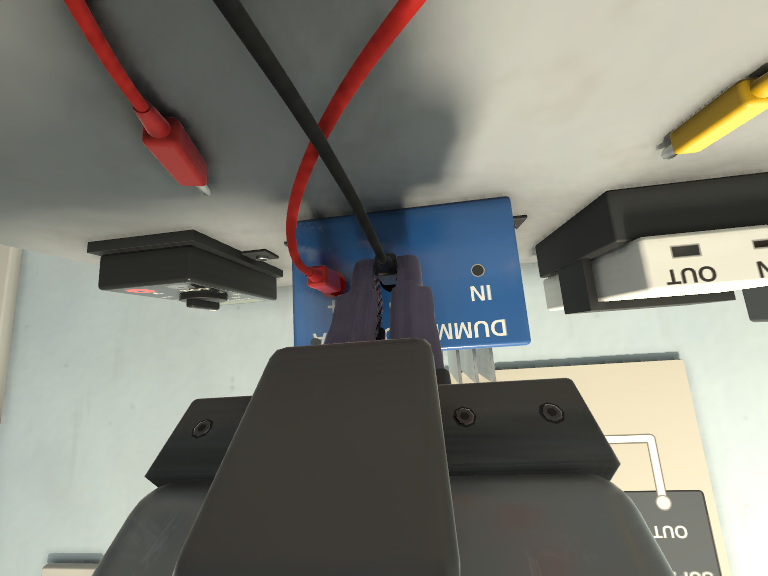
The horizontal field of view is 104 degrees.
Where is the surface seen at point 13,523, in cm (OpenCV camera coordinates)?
(-52.1, 33.1, 42.3)

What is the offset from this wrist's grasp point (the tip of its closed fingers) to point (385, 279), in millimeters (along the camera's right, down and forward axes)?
(-2, 0, -4)

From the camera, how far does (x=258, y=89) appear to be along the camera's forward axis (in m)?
0.095

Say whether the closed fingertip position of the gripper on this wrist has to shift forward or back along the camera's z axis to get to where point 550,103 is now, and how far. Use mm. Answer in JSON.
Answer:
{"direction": "back", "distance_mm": 48}

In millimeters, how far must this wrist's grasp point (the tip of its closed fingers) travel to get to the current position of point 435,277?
35

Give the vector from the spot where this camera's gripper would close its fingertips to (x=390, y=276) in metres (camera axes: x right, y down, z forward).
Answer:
(0.000, -0.001, -0.011)

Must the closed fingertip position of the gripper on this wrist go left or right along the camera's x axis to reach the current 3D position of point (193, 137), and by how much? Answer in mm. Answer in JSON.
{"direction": "left", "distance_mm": 75}

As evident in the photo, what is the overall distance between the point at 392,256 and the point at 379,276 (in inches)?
0.45

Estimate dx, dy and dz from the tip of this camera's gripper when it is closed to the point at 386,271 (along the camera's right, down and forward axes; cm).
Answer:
(-0.2, -0.4, -1.4)

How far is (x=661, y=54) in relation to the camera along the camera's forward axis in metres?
0.093

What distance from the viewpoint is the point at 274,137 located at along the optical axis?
117 mm

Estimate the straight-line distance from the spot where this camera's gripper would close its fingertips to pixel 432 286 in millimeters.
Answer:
33

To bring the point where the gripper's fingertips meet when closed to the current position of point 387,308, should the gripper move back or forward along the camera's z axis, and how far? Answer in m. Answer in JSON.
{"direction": "forward", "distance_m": 0.022}

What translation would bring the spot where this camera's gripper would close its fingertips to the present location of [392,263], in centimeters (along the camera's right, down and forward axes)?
(0.1, -0.7, -1.5)

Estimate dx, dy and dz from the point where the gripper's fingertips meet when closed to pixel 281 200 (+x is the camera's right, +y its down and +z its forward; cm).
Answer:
(-6.1, -4.5, 1.1)

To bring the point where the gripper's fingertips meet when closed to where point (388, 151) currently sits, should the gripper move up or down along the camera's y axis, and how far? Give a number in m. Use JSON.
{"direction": "up", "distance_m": 0.055}

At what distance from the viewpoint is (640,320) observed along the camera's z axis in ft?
1.195

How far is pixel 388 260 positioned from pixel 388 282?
30mm

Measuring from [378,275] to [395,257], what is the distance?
0.012 m

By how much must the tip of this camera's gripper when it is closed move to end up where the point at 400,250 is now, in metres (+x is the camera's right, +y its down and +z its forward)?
(0.007, -0.019, 0.027)
